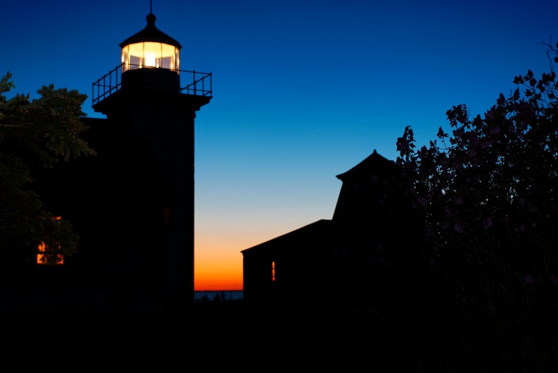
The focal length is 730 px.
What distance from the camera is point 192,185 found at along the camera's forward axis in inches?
1206

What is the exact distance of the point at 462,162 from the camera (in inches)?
381

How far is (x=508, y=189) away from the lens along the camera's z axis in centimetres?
946

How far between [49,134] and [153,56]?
67.2 ft

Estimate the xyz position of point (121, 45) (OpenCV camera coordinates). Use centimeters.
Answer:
(-697, -625, 3219)

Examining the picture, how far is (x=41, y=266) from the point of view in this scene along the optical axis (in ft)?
80.2

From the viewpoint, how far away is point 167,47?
31.6 metres

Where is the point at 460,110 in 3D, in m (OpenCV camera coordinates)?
(2.54, -1.06, 10.20)

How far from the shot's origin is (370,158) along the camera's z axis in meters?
30.4

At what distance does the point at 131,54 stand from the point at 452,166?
23.9 m

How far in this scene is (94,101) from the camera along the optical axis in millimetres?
32406

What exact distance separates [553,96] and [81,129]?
7.36m

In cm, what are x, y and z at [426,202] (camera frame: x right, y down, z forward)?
(208, 22, 1025)

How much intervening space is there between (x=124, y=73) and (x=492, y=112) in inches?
946

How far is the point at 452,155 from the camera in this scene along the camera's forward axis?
1017cm

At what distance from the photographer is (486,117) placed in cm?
970
